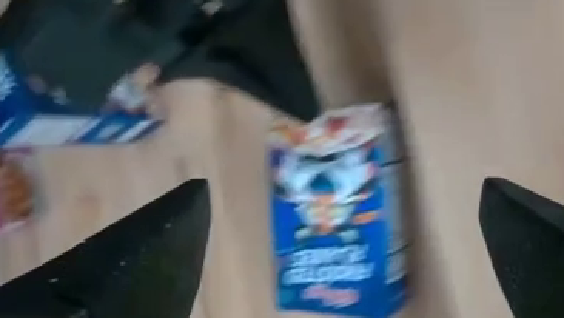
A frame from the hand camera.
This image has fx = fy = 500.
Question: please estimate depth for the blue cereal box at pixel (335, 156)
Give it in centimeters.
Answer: It's 28.8cm away.

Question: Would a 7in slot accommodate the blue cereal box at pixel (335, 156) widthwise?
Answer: Yes.

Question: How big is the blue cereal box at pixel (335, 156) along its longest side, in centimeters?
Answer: It's about 11.5cm long.

